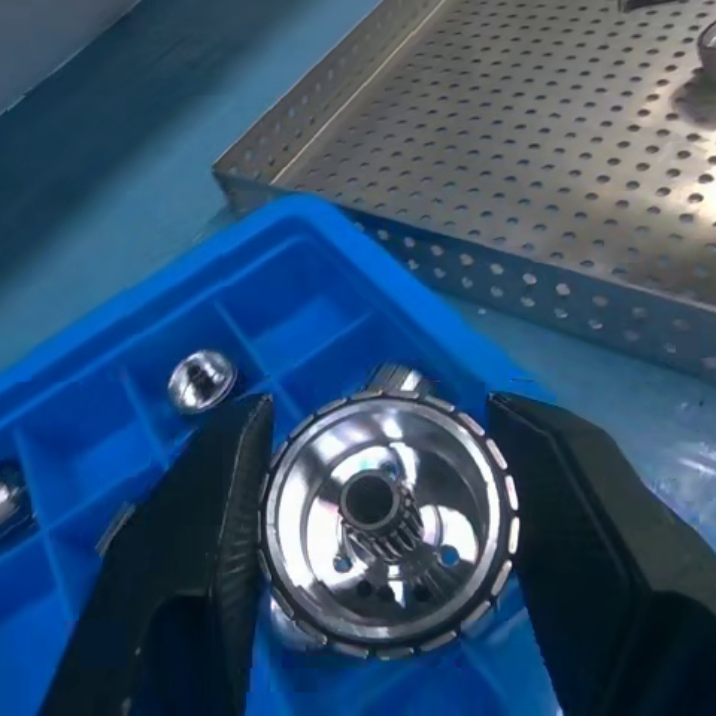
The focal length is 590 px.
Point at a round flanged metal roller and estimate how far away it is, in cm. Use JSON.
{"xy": [393, 522], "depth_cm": 8.2}
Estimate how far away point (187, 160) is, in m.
0.406
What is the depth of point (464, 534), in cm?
8.4
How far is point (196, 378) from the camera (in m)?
0.251
